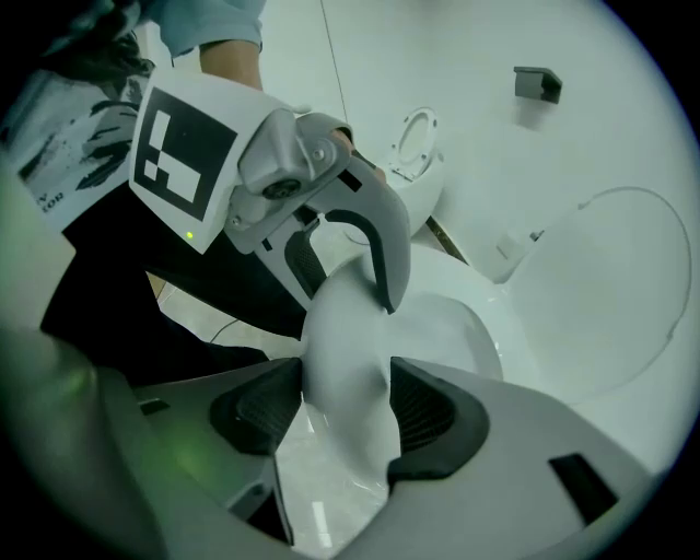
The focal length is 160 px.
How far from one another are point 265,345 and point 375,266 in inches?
29.60

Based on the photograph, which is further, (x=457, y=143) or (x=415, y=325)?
(x=457, y=143)

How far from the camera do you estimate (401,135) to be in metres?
0.764

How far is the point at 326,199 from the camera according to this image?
0.259ft

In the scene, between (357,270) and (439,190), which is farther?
(439,190)

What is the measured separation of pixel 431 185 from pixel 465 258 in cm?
46.6

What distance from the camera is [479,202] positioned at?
0.693 metres

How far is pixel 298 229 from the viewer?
92 mm

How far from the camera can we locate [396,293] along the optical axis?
11.5 centimetres

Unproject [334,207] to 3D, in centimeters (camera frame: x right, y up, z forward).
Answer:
(-0.7, 3.6, 8.1)

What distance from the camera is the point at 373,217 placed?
0.270ft

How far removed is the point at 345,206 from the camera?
8.0 centimetres

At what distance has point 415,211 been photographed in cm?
88.5

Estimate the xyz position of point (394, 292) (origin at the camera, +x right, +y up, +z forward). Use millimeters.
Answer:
(31, -11, 111)

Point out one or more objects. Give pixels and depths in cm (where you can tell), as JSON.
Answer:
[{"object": "toilet bowl", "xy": [471, 329]}, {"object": "lid", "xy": [345, 349], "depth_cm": 9.7}]

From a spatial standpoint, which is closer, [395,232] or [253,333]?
[395,232]

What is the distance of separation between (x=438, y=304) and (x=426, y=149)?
2.984ft
